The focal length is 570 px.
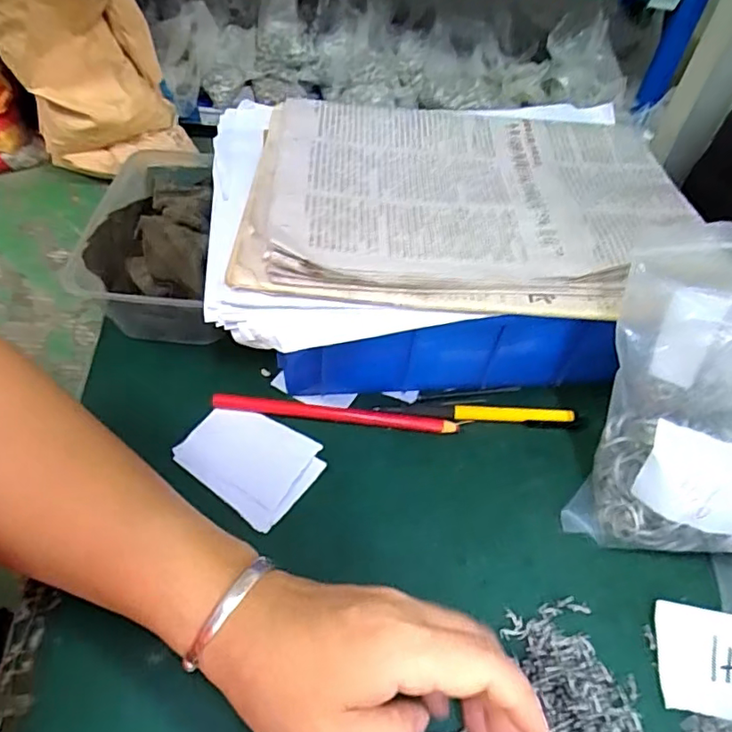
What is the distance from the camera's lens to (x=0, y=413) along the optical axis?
24.1cm

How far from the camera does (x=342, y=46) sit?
1.664 meters

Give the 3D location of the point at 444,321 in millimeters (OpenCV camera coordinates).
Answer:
(43, -25, 309)

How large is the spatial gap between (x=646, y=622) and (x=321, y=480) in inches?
7.61

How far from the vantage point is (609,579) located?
31.7 cm

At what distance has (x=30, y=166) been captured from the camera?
1.707 m

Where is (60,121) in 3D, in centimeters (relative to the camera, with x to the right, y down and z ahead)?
(-83.7, -66.9, 154.9)

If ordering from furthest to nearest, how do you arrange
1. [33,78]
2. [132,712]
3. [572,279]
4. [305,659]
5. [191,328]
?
[33,78] > [191,328] > [572,279] > [132,712] > [305,659]

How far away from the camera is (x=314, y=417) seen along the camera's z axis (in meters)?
0.366

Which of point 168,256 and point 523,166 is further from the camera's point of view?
point 523,166

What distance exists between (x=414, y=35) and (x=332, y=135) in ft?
5.022

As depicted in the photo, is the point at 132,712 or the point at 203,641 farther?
the point at 132,712

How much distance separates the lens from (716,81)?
1.288 ft

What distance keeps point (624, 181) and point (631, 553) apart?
0.245 m

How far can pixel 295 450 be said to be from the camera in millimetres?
350

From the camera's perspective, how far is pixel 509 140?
413 millimetres

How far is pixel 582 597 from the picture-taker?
0.310 meters

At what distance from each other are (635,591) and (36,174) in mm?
1940

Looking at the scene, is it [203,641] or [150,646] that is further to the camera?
[150,646]

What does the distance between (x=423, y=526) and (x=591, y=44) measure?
1694 mm

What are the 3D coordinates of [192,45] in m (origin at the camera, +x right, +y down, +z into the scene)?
(-0.519, -0.959, 1.697)

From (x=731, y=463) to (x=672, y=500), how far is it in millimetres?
34

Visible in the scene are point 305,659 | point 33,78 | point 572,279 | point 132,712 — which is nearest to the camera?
point 305,659
